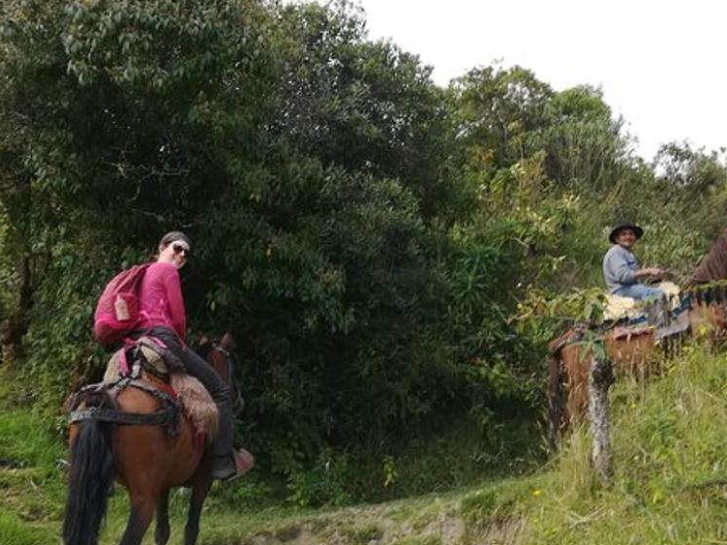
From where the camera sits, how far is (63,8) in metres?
8.53

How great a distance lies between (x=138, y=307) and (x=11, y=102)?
166 inches

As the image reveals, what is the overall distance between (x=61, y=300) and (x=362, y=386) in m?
3.99

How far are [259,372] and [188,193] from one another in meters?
2.39

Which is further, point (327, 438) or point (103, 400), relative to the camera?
point (327, 438)

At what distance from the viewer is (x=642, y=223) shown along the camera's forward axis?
15.9 m

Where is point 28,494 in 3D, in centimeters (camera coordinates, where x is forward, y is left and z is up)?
(873, 369, -245)

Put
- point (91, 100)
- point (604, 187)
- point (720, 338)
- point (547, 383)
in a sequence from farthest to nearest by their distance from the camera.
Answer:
point (604, 187) → point (547, 383) → point (91, 100) → point (720, 338)

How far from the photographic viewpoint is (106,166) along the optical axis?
30.2 feet

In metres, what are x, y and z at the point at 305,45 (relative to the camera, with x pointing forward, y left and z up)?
(11.38, 0.82, 3.24)

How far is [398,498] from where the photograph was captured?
9727mm

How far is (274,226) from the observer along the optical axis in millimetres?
9667

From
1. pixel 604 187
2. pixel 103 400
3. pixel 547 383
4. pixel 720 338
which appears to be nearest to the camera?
pixel 103 400

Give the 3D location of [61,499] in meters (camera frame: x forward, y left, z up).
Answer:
(8.81, 3.37, -2.53)

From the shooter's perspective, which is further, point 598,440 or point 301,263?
point 301,263

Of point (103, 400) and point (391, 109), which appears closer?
point (103, 400)

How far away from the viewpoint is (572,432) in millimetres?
7273

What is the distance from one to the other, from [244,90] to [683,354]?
5460mm

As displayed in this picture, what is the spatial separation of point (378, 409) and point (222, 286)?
2.77m

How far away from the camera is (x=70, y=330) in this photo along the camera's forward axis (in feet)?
31.4

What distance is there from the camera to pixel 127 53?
8152mm

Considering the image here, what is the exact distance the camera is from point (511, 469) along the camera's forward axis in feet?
33.0

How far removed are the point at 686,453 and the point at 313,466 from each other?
18.0 feet
